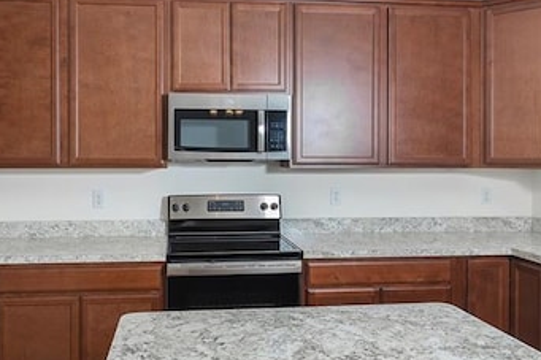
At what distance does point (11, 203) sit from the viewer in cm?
296

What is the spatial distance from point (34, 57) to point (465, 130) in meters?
2.65

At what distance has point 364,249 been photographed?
2842 mm

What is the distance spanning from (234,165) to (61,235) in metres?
1.19

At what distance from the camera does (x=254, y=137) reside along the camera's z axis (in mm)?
2907

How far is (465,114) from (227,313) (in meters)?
2.24

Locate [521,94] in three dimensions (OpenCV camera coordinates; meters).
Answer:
(1.50, -0.52, 3.10)

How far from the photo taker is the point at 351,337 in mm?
1430

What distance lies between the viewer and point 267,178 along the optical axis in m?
3.28

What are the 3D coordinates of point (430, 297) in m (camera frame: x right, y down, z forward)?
(0.90, 0.66, 2.90)

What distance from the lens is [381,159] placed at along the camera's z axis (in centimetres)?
313

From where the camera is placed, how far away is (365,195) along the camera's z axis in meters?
3.44

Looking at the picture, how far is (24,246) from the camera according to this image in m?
2.72

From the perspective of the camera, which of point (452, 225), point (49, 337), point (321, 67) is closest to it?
point (49, 337)

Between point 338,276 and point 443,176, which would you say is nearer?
point 338,276

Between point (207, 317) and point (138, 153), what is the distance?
1498mm

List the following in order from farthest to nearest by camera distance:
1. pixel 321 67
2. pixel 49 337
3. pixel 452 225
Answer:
pixel 452 225 → pixel 321 67 → pixel 49 337

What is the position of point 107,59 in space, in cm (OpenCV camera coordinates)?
(-95, -70, 276)

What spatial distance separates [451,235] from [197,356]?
101 inches

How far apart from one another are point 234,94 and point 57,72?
40.3 inches

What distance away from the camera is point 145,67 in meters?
2.80

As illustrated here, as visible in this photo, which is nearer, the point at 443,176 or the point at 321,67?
the point at 321,67

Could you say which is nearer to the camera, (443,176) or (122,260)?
(122,260)
